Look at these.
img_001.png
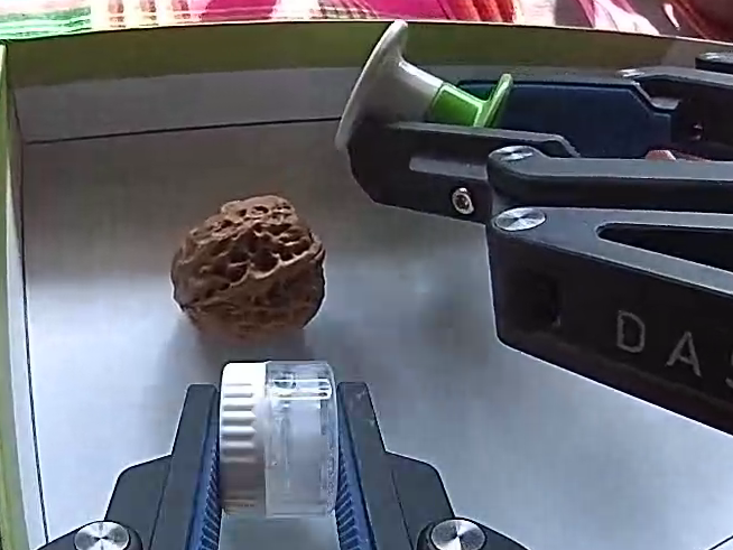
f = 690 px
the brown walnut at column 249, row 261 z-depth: 131 mm
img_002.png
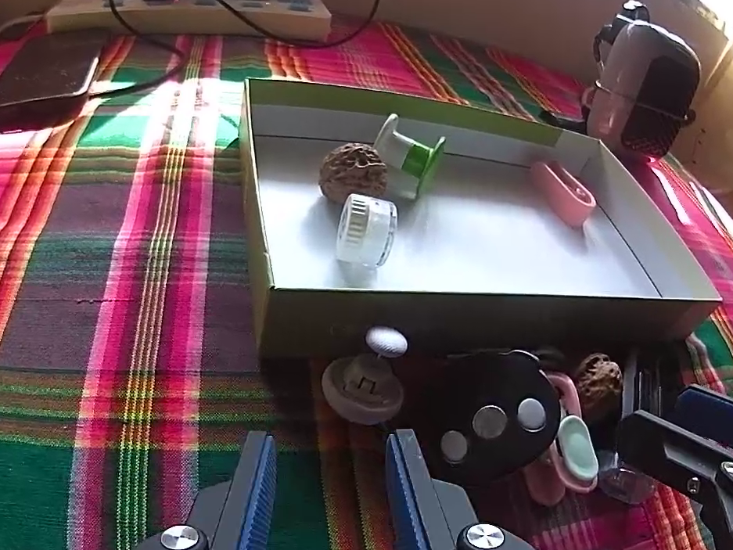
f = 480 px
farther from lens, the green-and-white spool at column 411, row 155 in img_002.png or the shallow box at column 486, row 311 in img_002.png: the green-and-white spool
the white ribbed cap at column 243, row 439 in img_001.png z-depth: 104 mm
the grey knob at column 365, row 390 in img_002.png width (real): 23 mm
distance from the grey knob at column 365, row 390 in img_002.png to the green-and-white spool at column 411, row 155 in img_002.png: 134 mm
